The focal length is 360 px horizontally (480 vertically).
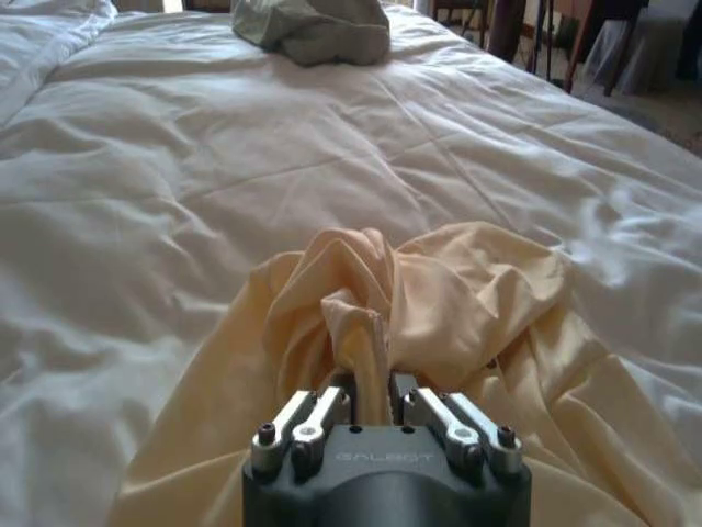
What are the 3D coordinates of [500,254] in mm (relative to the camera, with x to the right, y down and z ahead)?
(141, -9, 349)

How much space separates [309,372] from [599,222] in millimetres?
379

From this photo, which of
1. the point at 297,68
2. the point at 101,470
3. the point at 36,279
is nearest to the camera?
the point at 101,470

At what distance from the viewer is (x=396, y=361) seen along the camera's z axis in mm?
229

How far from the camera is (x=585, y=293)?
0.35m

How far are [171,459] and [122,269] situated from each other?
190 mm

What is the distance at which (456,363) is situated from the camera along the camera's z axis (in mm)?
240

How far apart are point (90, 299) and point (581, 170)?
23.64 inches

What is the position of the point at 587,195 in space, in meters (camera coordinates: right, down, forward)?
(0.298, -0.068, 0.458)

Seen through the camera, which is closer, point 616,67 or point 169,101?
point 169,101

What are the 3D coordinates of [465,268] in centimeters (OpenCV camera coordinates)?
(10.0, 0.2, 32.8)

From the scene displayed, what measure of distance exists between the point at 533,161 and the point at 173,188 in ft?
1.59

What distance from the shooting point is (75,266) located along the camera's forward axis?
33.9cm

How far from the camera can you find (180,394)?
243mm

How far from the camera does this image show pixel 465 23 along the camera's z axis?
4016 millimetres

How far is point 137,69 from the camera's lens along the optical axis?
28.45 inches

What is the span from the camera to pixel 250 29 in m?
0.97

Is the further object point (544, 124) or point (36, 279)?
point (544, 124)

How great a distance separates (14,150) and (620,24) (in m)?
3.88

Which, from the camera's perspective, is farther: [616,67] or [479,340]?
[616,67]

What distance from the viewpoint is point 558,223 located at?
1.382 feet

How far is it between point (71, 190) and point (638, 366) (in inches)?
23.29

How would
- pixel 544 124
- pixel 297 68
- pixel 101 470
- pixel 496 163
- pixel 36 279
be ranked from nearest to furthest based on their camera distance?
pixel 101 470, pixel 36 279, pixel 496 163, pixel 544 124, pixel 297 68
